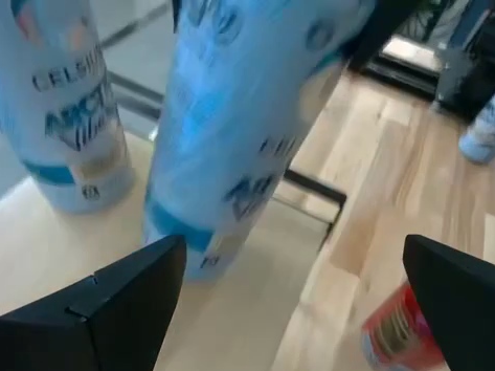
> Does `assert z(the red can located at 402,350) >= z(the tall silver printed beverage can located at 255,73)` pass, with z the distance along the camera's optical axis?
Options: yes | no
yes
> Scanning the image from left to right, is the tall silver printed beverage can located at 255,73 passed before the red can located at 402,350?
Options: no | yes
yes
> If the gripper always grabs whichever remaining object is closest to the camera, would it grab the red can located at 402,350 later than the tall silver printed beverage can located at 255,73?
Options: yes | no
yes
